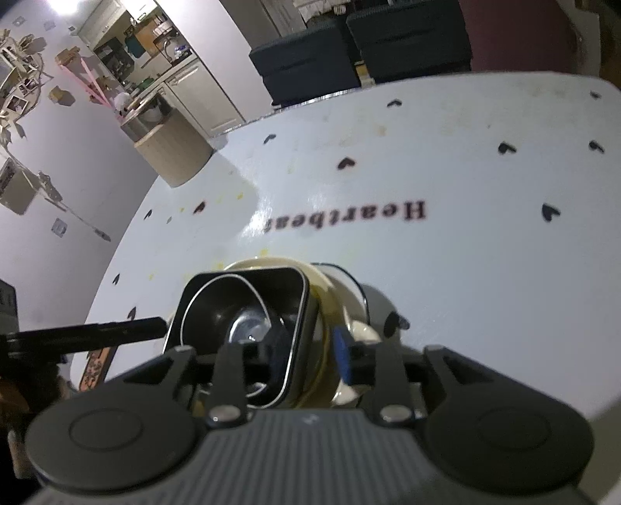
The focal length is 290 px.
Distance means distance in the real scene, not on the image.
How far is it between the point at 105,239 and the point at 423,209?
1.103m

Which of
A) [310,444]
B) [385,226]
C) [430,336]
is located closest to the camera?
[310,444]

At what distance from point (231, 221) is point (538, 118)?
1.647 feet

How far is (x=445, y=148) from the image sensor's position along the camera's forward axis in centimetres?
32.7

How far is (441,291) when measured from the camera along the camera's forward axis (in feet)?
0.798

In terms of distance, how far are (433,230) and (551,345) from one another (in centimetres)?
16.5

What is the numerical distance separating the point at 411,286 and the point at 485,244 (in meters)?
0.087

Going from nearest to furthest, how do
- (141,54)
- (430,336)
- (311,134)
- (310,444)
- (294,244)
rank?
(310,444) < (430,336) < (294,244) < (311,134) < (141,54)

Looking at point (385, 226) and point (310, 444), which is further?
point (385, 226)

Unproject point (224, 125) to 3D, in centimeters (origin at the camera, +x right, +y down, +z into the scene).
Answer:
(-76.5, -123.3, 223.5)

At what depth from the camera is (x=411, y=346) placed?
0.231m

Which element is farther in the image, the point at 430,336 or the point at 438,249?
the point at 438,249

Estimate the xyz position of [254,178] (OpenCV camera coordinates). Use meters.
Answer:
(-0.096, -0.148, 0.463)

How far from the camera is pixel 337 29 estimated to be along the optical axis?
605 mm

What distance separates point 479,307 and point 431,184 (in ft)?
0.516

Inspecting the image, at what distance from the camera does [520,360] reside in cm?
18.1

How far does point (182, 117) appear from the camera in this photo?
0.547 m

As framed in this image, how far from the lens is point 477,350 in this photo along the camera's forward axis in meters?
0.204

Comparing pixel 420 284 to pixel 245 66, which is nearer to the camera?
pixel 420 284

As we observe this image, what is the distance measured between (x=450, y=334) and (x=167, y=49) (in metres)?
2.750

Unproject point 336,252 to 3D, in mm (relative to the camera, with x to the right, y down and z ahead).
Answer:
(26, -15, 316)

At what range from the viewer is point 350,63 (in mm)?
692

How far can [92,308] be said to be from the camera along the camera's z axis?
0.523 m
